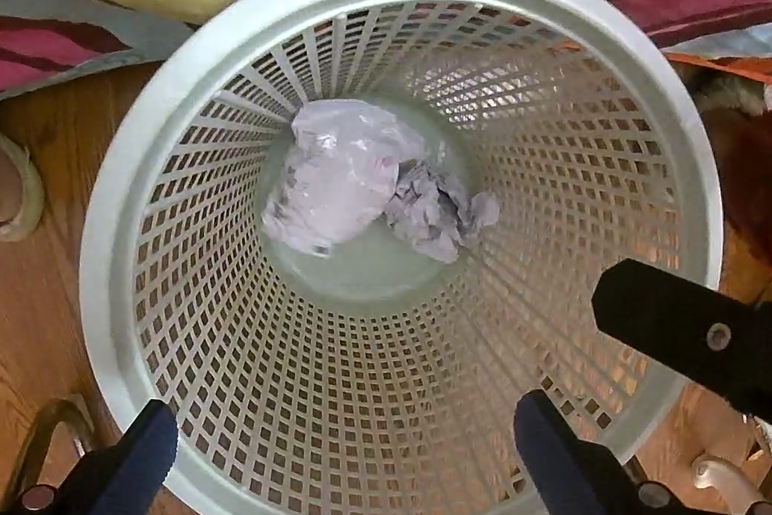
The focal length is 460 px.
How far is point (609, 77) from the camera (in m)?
0.138
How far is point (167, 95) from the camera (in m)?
0.109
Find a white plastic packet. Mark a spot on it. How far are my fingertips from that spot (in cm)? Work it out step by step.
Where the fingertips would meet: at (343, 404), depth ≈ 13.1 cm
White plastic packet: at (338, 182), depth ≈ 28.9 cm
Ahead = object depth − fingertip depth = 28.9 − 13.1 = 15.8 cm
Right of the fingertips ≈ -0.3 cm
Down from the fingertips ≈ -10.0 cm
Straight-line distance = √(ahead² + right² + down²) = √(15.8² + (-0.3)² + (-10.0)²) = 18.7 cm
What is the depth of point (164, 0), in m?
0.105
